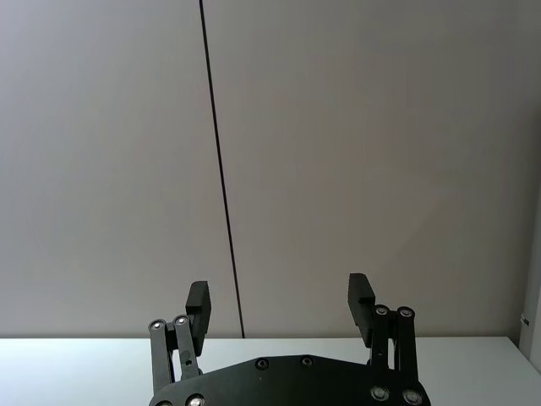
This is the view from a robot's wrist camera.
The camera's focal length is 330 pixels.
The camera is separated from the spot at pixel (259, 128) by 47.5 centimeters.
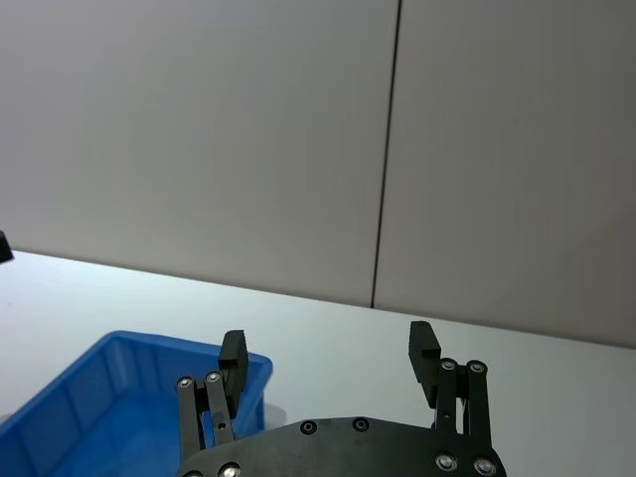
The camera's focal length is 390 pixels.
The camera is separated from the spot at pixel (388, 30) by 44.2 centimeters.
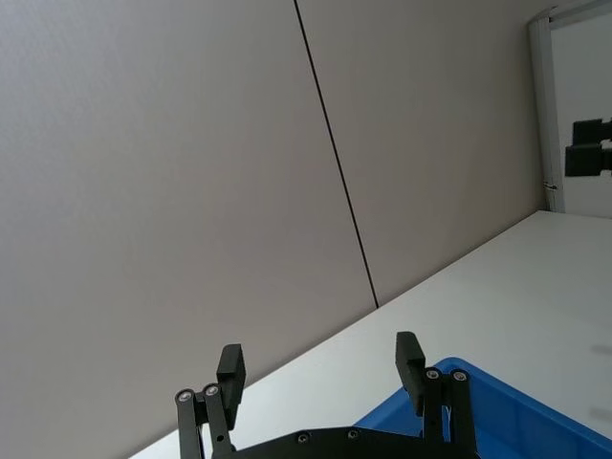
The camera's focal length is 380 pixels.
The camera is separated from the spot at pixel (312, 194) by 53.0 centimeters.
